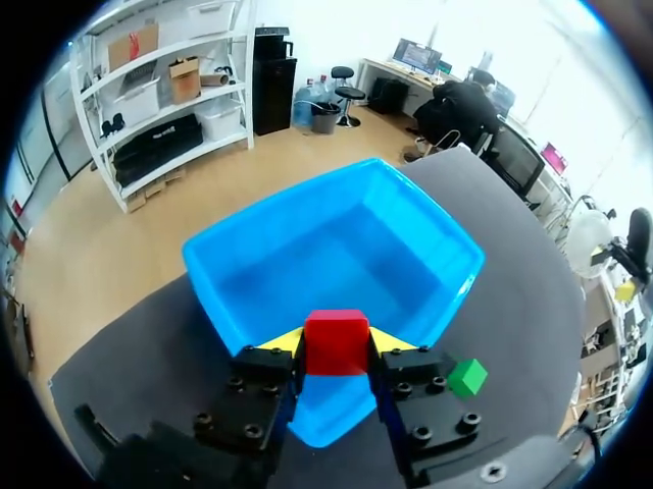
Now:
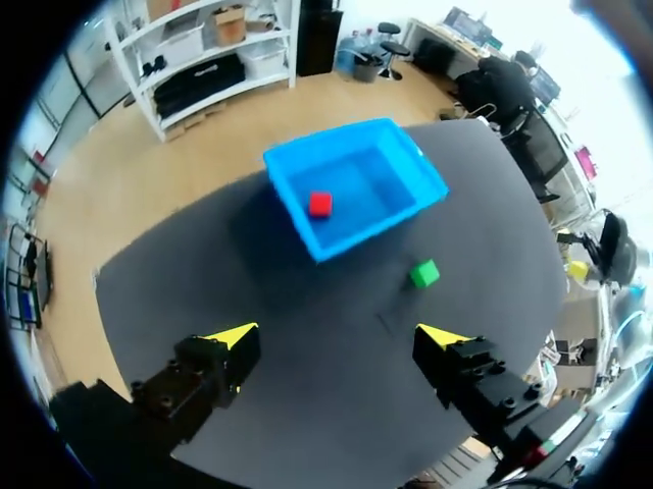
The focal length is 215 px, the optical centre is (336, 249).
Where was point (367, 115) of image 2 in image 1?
[332, 168]
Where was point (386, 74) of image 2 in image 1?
[344, 122]
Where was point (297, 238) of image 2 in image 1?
hidden
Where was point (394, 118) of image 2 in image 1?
hidden
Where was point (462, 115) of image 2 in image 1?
[426, 150]
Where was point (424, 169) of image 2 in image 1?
[446, 227]
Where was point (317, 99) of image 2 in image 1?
[278, 157]
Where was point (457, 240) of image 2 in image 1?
[490, 310]
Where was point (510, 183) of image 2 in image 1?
[514, 211]
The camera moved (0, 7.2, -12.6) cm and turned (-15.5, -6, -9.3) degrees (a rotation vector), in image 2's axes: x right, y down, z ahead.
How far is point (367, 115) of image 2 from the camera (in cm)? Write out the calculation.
In image 1: (332, 168)
Lens distortion: too large to triangulate
Depth ≈ 136.6 cm
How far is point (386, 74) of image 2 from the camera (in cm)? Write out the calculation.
In image 1: (344, 122)
Lens distortion: too large to triangulate
Depth ≈ 159.1 cm
